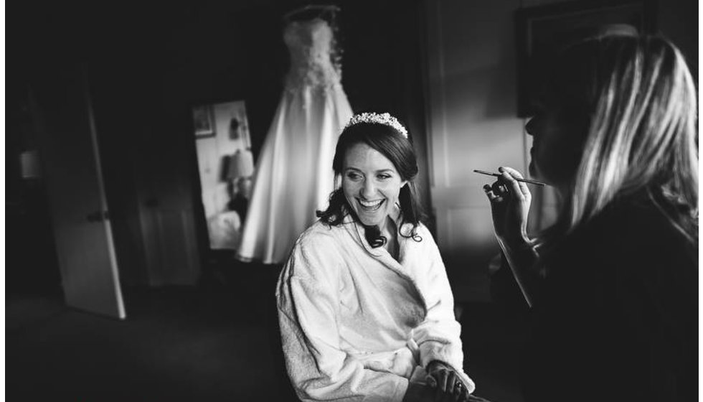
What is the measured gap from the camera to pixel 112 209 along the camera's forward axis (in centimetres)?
372

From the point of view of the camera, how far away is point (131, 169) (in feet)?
11.9

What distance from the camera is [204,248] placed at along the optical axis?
354 cm

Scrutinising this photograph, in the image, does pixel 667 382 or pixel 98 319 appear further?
pixel 98 319

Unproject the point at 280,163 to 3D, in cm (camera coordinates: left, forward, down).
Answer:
(38, 216, -20)

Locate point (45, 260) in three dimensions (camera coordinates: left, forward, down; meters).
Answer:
(3.29, 4.30, 0.64)

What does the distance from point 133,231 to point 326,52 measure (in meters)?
2.66

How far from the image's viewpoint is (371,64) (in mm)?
2479

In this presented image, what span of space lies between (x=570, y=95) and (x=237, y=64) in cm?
298

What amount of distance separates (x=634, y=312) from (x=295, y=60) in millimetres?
2176

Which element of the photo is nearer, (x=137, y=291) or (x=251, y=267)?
(x=251, y=267)

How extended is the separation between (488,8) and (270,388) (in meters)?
2.69

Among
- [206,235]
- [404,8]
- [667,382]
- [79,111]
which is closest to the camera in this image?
[667,382]

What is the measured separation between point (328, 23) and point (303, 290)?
6.59 feet

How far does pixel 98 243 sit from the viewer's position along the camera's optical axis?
10.2ft

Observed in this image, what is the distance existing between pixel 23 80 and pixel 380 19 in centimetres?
275

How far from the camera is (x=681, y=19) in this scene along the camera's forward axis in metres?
2.28

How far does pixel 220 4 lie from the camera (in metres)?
3.14

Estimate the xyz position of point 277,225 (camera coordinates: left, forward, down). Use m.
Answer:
(0.42, 2.24, 0.13)

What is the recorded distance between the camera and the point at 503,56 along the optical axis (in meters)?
2.61

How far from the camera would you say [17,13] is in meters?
3.15

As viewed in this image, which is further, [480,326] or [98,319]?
[98,319]

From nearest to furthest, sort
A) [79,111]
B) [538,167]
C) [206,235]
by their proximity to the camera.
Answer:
[538,167] < [79,111] < [206,235]
